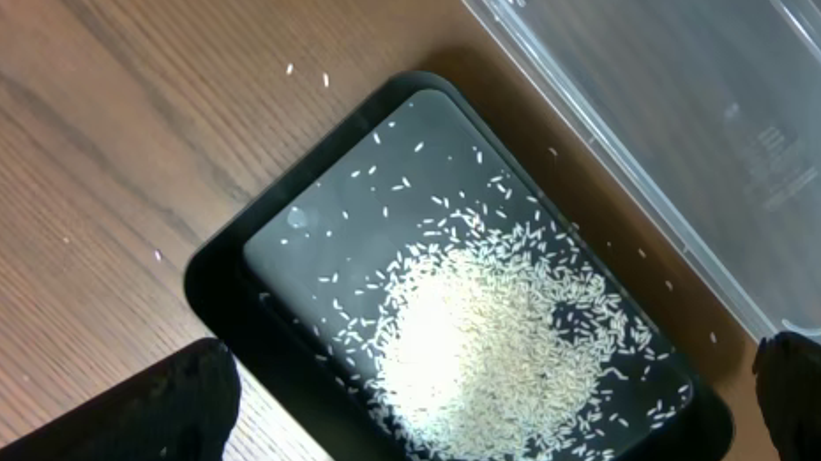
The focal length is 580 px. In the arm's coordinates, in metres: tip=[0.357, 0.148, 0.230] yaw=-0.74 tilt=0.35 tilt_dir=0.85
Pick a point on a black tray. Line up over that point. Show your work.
Black tray: at (249, 318)
Going straight down, the gripper lands at: (492, 176)
Offset right in the picture ≈ -0.144 m
Offset up in the picture ≈ -0.087 m
Picture right, in the arm's axes = (cos(yaw), sin(yaw)) = (cos(-0.74), sin(-0.74)) = (0.738, -0.674)
Picture up, in the arm's axes = (-sin(yaw), cos(yaw)) = (0.674, 0.738)
Move = offset right × picture right + offset up × picture up = -0.144 × (0.738, -0.674) + (-0.087) × (0.674, 0.738) = (-0.165, 0.033) m
Goal = tip + move = (0.357, 0.148) + (-0.165, 0.033) = (0.192, 0.181) m
Length of the move = √((-0.165)² + 0.033²) = 0.168 m
Already lined up (within 0.02 m)? 0.168 ≥ 0.02, so no
